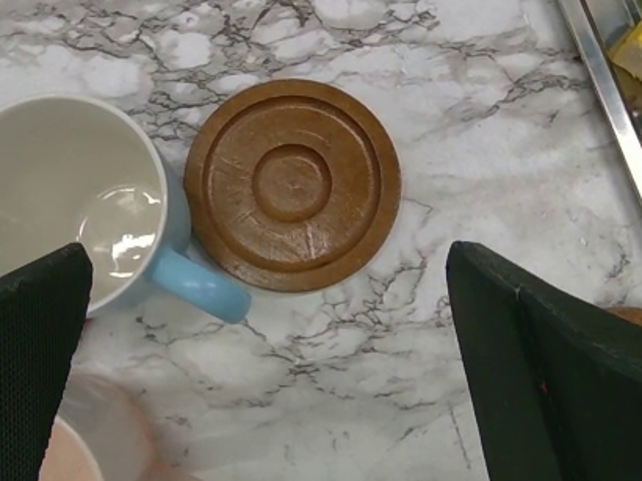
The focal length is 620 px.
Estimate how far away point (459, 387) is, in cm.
29.9
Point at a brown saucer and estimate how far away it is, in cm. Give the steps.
Position in the image: (290, 171)
Opposite edges: (292, 80), (292, 290)
Span in pixels = 290 - 80 = 210 px
True span: about 10.7 cm
Distance = focal length * true span / span in pixels = 620 * 10.7 / 210 = 31.6 cm
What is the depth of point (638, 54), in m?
0.310
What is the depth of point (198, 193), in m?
0.310
